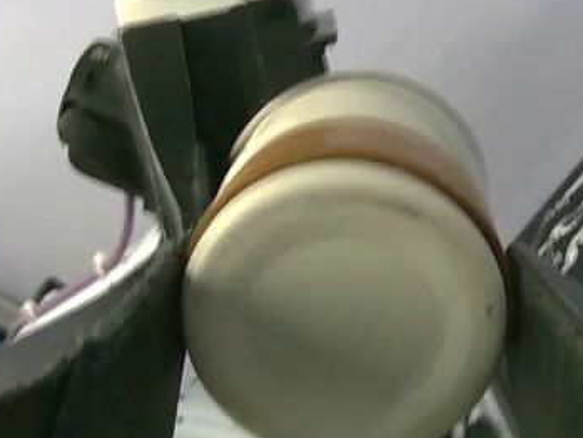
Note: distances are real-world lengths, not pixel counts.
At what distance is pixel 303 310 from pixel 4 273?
0.76m

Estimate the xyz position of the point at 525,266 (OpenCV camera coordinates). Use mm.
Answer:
(44, 9, 119)

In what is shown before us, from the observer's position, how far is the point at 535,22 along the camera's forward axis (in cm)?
68.9

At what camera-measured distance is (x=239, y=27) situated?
22.6 centimetres

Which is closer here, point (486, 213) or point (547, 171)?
point (486, 213)

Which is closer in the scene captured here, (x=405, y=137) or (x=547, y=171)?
(x=405, y=137)

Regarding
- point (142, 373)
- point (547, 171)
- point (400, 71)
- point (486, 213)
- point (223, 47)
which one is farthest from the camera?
point (547, 171)

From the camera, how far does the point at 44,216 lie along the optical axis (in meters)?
0.78

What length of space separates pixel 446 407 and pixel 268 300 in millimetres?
41

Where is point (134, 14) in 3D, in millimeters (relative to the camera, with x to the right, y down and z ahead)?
(-59, -78, 250)

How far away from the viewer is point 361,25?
689 mm

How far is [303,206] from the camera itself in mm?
118

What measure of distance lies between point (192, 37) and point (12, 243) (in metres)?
0.64

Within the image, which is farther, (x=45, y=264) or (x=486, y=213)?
(x=45, y=264)

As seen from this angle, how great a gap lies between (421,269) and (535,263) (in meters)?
0.02

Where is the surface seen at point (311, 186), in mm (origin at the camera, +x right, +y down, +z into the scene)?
(4, -6, 118)

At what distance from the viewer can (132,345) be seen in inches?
3.94

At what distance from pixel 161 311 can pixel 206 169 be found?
4.64 inches

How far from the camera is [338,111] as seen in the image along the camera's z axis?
151 mm

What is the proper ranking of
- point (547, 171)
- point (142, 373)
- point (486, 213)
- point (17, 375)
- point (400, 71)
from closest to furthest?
point (17, 375) < point (142, 373) < point (486, 213) < point (400, 71) < point (547, 171)

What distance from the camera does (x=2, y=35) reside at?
2.268ft

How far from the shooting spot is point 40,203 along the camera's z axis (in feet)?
2.53

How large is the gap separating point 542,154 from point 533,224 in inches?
3.34
